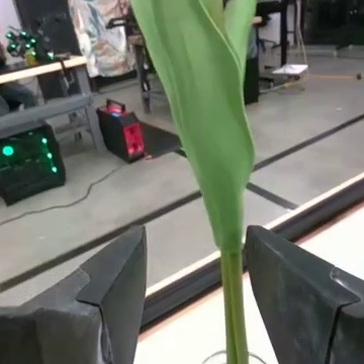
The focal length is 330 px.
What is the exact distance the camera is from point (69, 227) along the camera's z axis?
2000 mm

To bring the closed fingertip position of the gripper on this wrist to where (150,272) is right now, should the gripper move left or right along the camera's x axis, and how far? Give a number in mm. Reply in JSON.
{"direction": "left", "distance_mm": 155}

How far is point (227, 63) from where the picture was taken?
8.7 cm

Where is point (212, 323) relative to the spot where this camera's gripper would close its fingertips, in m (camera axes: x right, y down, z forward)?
(0.022, 0.109, 0.188)

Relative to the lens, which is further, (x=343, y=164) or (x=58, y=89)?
(x=58, y=89)

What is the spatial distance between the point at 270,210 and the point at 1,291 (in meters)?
1.499

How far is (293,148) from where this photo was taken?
8.520ft

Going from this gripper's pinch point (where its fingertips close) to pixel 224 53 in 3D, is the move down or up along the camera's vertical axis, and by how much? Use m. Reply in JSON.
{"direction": "up", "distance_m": 0.053}

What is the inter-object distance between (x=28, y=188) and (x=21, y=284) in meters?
1.002

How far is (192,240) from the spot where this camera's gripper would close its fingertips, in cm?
166.4

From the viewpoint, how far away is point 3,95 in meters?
2.495

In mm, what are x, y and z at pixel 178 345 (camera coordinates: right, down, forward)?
(-3, 142, 282)

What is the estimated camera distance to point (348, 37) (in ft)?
16.235

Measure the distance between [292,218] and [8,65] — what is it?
106.19 inches

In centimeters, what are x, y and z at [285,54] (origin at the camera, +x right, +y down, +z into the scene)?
(141.8, -175.7, 456.8)

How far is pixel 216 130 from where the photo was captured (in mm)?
95

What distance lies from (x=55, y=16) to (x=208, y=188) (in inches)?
128.08

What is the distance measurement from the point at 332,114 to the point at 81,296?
3.429 meters

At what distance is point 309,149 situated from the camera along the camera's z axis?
254.5 cm

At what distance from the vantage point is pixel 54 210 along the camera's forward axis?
2.205m

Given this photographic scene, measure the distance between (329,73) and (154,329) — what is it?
185.93 inches

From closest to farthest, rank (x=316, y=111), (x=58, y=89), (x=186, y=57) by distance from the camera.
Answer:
1. (x=186, y=57)
2. (x=58, y=89)
3. (x=316, y=111)

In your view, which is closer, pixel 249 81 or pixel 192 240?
pixel 192 240

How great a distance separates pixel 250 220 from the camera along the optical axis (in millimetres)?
1841

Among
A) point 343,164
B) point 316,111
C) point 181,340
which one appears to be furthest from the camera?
point 316,111

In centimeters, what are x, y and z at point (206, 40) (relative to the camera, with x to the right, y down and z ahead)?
(0.6, -3.6, 8.3)

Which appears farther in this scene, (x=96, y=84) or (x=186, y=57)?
(x=96, y=84)
